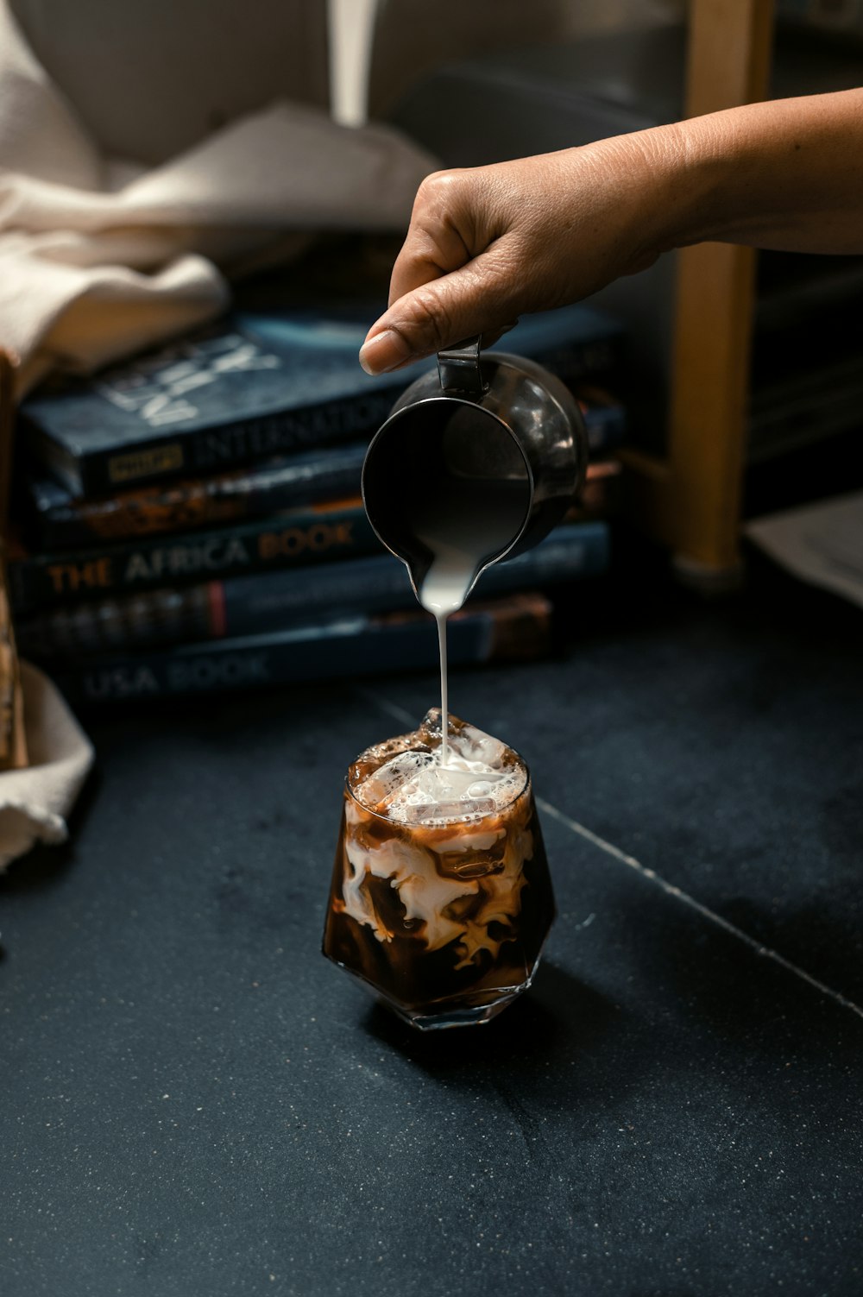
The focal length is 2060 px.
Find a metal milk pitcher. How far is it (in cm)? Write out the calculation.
Position in the image: (474, 459)
Edges: (383, 543), (559, 381)
Size in pixels = sqrt((559 - 383)^2 + (543 - 381)^2) = 239 px
Physical size: about 9.4 cm
Depth = focal length * physical size / size in pixels = 2060 * 9.4 / 239 = 81.0 cm
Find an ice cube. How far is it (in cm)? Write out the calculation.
Position in the image: (445, 809)
Edges: (400, 814), (494, 806)
Size in pixels = sqrt((494 - 400)^2 + (814 - 806)^2) = 94 px
Physical size: about 3.5 cm
Depth = focal length * physical size / size in pixels = 2060 * 3.5 / 94 = 76.7 cm
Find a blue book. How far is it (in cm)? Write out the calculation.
Position in the image: (259, 396)
Edges: (20, 437), (617, 323)
Size in pixels = sqrt((617 - 20)^2 + (437 - 323)^2) = 608 px
Physical size: about 30.4 cm
Depth = focal length * physical size / size in pixels = 2060 * 30.4 / 608 = 103.0 cm
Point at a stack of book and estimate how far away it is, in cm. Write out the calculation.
Position in the image: (264, 511)
Edges: (15, 548), (617, 464)
Size in pixels = sqrt((617 - 15)^2 + (548 - 464)^2) = 608 px
Physical size: about 30.2 cm
Depth = focal length * physical size / size in pixels = 2060 * 30.2 / 608 = 102.3 cm
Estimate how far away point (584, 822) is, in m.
0.935
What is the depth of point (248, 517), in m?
1.022
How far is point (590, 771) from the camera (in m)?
0.969
